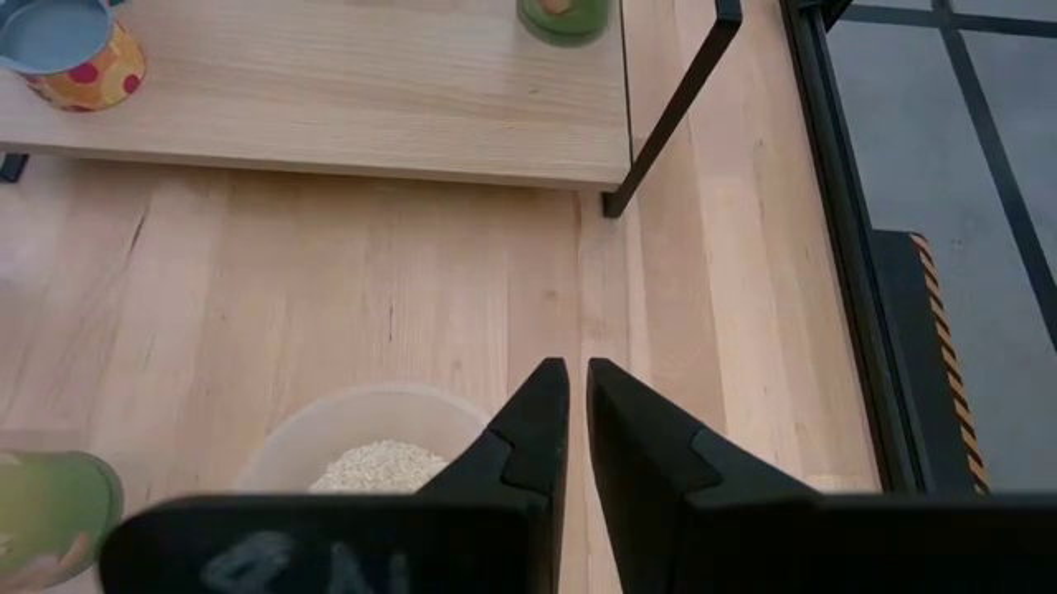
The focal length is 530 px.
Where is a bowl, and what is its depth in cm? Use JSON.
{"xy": [402, 413], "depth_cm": 29.4}
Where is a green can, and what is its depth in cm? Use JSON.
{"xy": [60, 487], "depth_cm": 25.0}
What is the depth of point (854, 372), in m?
0.37
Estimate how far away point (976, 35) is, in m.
1.73
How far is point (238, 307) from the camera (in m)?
0.33
